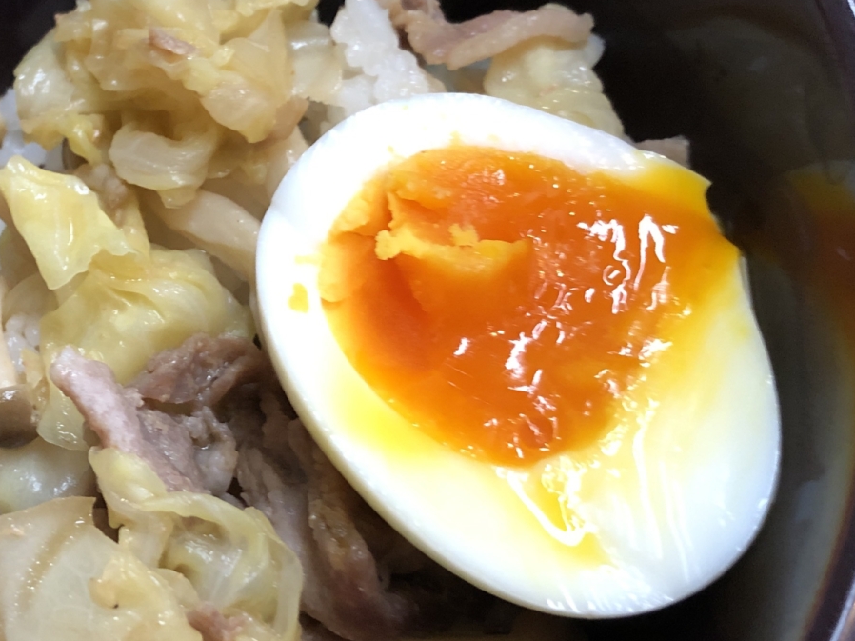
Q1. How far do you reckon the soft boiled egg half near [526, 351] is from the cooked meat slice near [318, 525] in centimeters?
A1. 2.5 cm

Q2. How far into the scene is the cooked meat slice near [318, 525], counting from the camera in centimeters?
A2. That's 15.6 cm.

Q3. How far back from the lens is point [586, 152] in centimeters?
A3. Somewhere near 16.7 cm.

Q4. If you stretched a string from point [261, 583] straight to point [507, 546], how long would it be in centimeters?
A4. The distance is about 2.3 cm.

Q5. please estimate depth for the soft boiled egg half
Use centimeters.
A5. I'd say 15.7 cm.

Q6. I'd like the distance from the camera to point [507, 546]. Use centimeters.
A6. Point [507, 546] sits about 15.1 cm away.

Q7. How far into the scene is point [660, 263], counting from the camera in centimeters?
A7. 16.0 cm or so.

